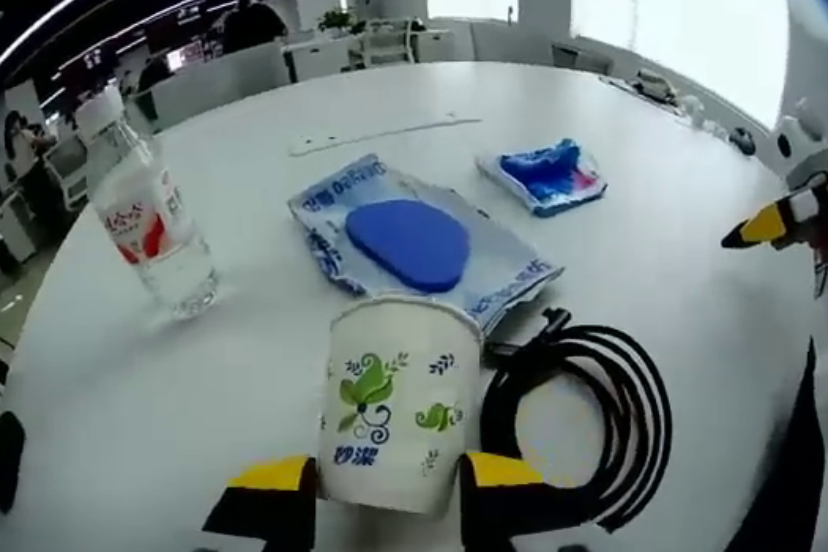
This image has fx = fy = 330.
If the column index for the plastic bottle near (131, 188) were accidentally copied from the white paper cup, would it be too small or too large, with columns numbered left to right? Too large.
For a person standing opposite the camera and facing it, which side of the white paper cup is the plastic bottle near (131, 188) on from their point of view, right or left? Right.
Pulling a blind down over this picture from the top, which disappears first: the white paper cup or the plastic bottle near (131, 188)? The plastic bottle.
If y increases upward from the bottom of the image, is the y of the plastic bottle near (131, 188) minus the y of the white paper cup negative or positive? Positive.
